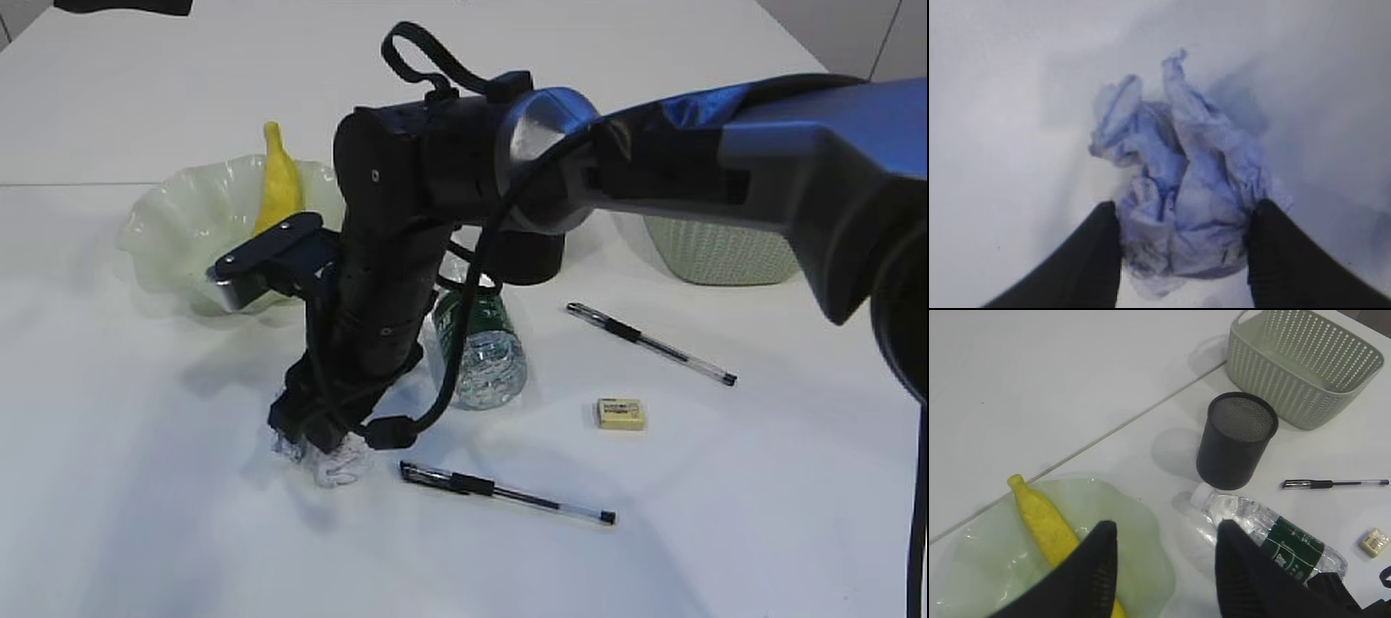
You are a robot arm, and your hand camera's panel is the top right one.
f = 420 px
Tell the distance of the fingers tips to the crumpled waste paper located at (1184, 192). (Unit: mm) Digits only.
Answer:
13
